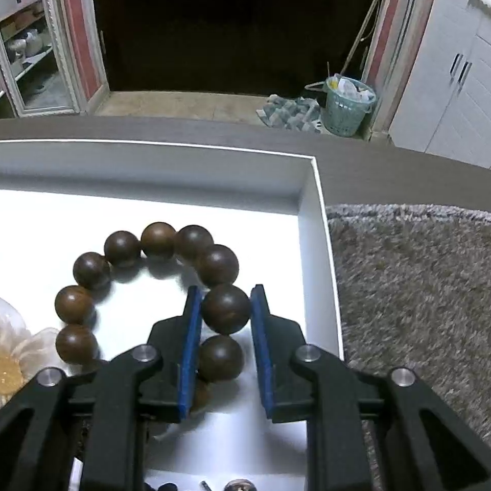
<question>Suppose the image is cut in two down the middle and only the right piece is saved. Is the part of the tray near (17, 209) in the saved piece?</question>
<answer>no</answer>
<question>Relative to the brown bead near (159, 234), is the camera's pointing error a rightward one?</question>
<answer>yes</answer>
